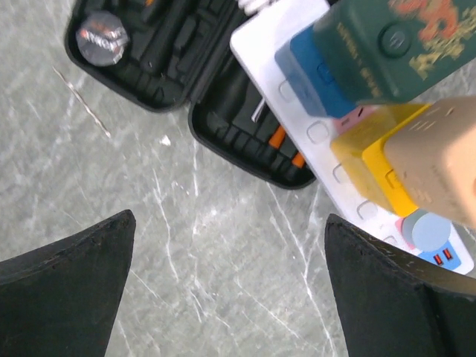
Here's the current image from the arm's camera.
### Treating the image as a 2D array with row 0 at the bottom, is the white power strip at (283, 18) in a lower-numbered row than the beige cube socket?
no

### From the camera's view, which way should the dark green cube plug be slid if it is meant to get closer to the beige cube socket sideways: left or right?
right

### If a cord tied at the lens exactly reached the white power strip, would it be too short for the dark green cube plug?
no

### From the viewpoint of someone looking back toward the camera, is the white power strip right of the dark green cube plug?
yes

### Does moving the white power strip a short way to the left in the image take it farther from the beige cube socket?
yes

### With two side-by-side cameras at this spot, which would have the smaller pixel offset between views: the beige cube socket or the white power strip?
the white power strip

